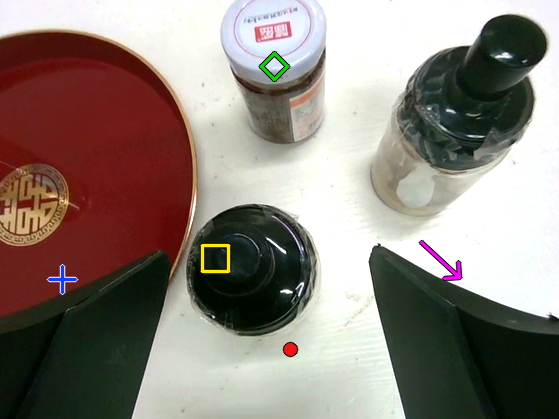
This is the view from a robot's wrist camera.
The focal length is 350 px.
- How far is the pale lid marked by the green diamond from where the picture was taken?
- 19.5 centimetres
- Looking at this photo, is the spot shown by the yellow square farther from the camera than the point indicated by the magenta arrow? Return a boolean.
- false
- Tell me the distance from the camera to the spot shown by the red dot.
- 24.3 centimetres
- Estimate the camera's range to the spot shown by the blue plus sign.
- 26.7 centimetres
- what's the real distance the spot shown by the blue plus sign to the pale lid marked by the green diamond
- 22.3 centimetres
